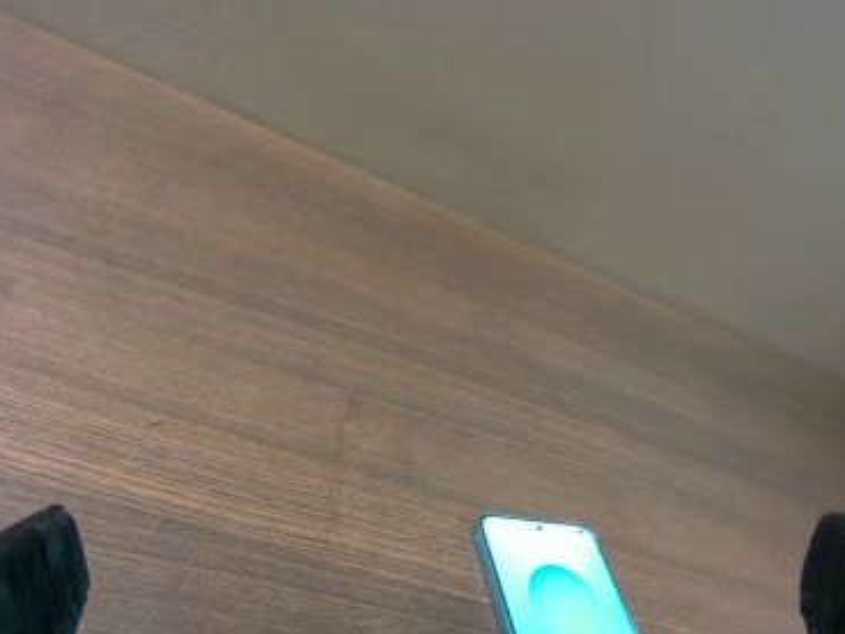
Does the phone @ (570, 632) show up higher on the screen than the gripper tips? no
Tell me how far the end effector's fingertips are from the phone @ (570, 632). 25.7 cm
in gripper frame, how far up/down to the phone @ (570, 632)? 20.3 cm down
